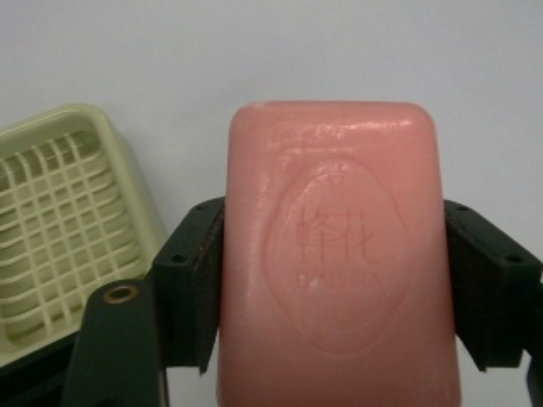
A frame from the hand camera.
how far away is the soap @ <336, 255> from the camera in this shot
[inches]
3.0 inches
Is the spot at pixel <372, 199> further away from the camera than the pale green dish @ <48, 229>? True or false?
False
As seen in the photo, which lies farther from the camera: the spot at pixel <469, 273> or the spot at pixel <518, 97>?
The spot at pixel <518, 97>
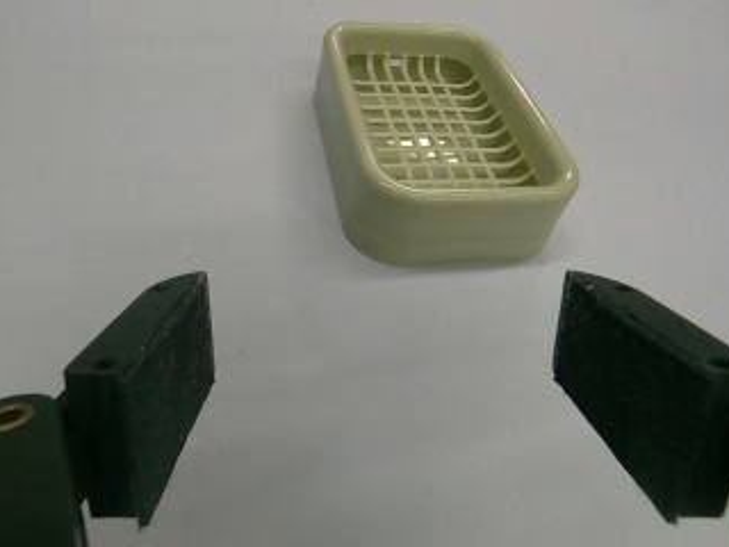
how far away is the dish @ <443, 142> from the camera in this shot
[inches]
8.5 inches
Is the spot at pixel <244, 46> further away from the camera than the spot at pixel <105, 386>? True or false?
True
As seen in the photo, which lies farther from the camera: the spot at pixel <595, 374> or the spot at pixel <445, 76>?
The spot at pixel <445, 76>
